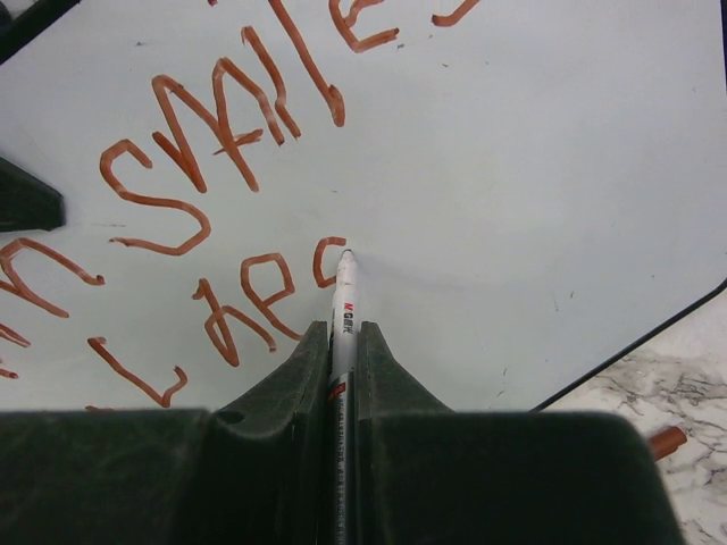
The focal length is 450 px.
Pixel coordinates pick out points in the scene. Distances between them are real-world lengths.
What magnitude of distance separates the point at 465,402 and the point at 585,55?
17.8 centimetres

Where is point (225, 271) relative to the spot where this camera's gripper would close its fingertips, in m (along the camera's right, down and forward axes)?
(-0.049, -0.021, 0.026)

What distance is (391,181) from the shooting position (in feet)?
0.562

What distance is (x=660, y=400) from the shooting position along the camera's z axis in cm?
28.8

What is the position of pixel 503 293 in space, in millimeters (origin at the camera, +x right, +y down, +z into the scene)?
(67, 9, 217)

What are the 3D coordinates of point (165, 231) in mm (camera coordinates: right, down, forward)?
(-73, -16, 161)

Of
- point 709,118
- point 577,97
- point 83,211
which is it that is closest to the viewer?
point 83,211

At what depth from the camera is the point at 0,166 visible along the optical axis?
13.4cm

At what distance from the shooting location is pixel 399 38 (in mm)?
146

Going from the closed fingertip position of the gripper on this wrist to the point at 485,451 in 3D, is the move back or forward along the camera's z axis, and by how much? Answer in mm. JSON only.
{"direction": "back", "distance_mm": 116}

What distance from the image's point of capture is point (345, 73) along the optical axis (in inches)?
5.82

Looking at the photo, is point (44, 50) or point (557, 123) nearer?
point (44, 50)

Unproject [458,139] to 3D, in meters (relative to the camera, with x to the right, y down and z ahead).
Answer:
(0.035, -0.052, 0.169)

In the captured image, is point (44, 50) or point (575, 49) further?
point (575, 49)

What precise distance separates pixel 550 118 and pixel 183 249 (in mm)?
151

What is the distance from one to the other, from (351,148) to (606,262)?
0.489 ft

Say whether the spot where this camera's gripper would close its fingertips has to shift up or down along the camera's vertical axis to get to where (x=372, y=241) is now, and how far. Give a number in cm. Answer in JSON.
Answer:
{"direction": "up", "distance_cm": 3.3}

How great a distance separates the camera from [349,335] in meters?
0.127

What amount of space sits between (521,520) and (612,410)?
1.024 feet

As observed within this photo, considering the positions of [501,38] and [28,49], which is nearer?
[28,49]

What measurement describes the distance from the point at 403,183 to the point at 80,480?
154mm

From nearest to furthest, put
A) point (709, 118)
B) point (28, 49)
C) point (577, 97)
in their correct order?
point (28, 49)
point (577, 97)
point (709, 118)

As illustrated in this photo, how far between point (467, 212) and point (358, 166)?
5.2 cm

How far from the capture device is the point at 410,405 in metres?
0.081

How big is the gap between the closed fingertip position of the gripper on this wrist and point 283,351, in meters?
0.064

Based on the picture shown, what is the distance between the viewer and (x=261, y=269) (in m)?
0.179

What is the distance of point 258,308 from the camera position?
187mm
